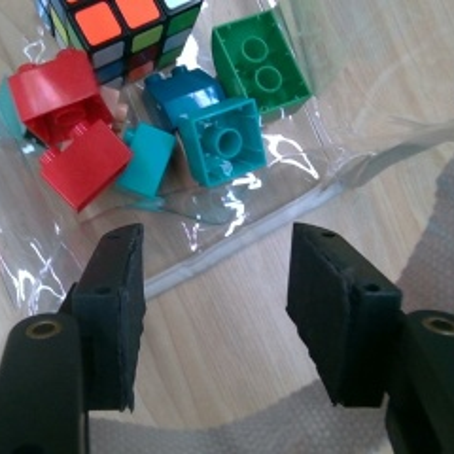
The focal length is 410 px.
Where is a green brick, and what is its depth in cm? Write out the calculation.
Location: (260, 59)
Endpoints: (222, 81), (290, 49)
Size in pixels = √((290 - 222)² + (81 - 49)²) = 75 px
Real size ≈ 3.5 cm
Distance from the camera = focal length · real size / size in pixels = 410 · 3.5 / 75 = 19.1 cm
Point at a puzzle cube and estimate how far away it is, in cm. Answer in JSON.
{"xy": [123, 27], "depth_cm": 16.5}
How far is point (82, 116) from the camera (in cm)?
16.2
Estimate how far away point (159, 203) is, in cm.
22.2
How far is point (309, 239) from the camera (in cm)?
9.0
